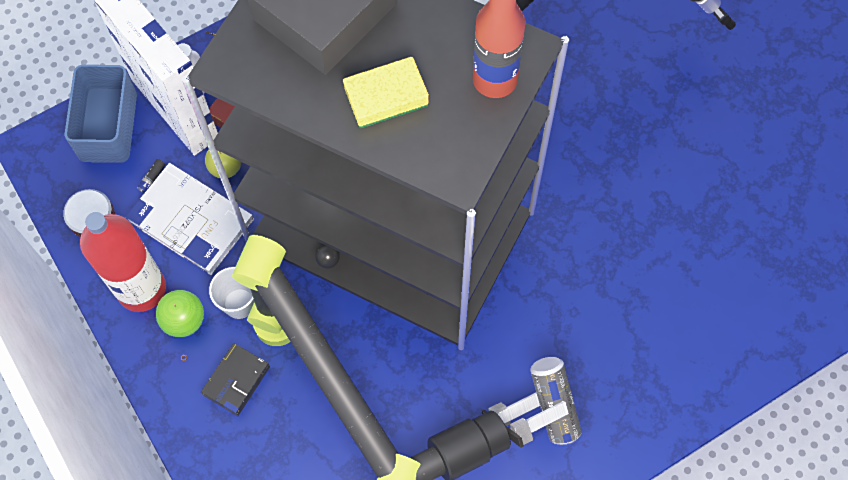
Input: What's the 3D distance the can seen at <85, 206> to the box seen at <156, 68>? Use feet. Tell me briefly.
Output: Straight line: 1.1 feet.
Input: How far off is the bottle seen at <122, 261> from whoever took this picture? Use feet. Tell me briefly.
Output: Roughly 6.3 feet.
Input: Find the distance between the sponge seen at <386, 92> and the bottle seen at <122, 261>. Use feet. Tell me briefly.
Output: Somewhere around 1.9 feet.
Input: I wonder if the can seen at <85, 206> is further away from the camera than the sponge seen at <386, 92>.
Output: Yes
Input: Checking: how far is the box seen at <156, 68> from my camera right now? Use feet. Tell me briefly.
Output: Depth: 6.5 feet.
